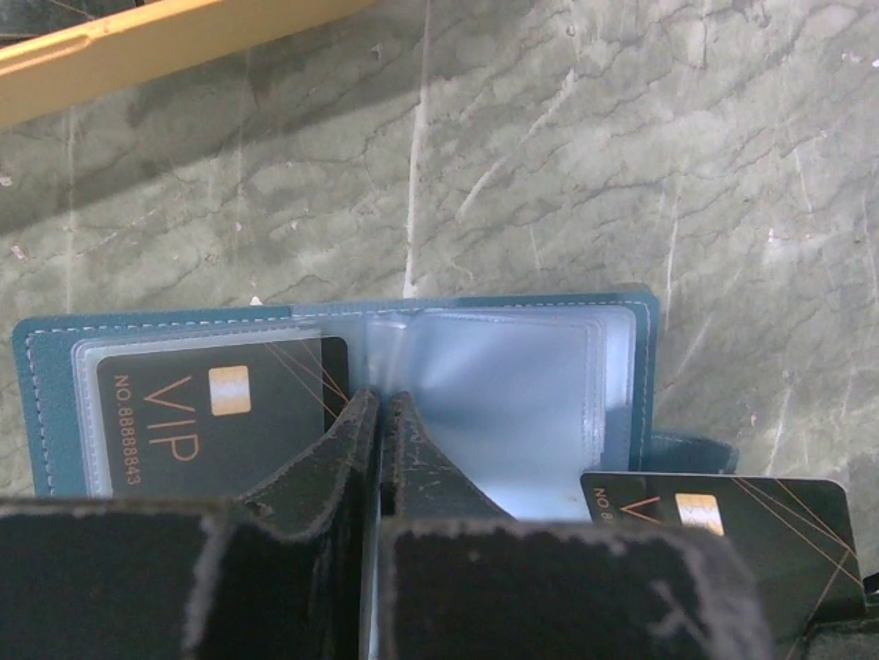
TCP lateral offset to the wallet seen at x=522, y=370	right 3.4 cm
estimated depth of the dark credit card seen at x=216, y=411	13.3 cm
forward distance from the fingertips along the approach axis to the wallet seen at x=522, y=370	0.6 cm
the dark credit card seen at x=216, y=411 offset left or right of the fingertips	left 3.7 cm
